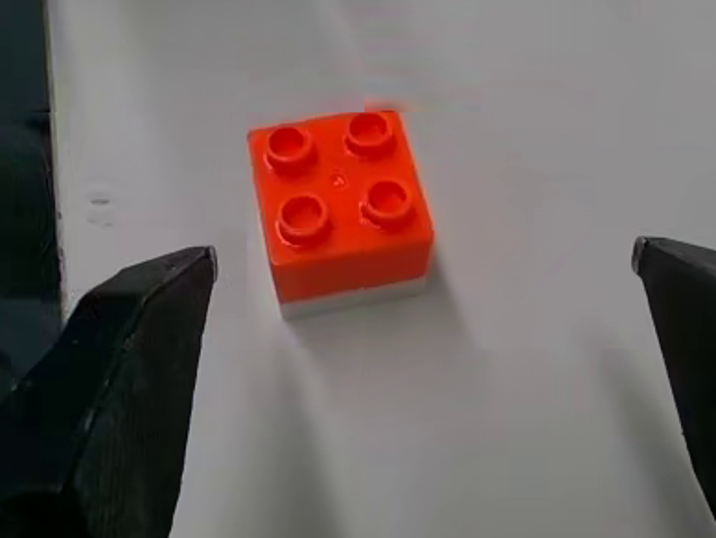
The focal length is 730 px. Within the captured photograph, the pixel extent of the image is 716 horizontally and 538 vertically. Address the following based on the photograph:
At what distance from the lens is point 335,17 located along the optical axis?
0.645 ft

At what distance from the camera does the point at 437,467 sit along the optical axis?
149 millimetres

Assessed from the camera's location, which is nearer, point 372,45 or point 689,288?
point 689,288

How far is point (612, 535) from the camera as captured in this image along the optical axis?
0.472ft

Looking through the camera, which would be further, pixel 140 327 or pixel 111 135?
pixel 111 135

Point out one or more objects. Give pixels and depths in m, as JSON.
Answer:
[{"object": "brick", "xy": [339, 209], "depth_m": 0.136}]

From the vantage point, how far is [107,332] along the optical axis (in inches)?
2.84

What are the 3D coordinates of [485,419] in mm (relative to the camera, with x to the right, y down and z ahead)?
(26, 31, 153)

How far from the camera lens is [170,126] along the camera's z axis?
7.19 inches

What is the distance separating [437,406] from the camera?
0.154 metres

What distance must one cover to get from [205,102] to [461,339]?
8.9 centimetres

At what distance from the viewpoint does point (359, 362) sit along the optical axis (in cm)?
15.7

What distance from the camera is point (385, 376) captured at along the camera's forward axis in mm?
156

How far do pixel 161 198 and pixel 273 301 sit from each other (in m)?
0.039

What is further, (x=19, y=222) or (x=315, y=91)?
(x=19, y=222)

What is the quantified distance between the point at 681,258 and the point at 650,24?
13.0 cm

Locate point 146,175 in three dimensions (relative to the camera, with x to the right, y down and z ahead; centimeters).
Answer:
(-5.2, -2.3, 17.7)
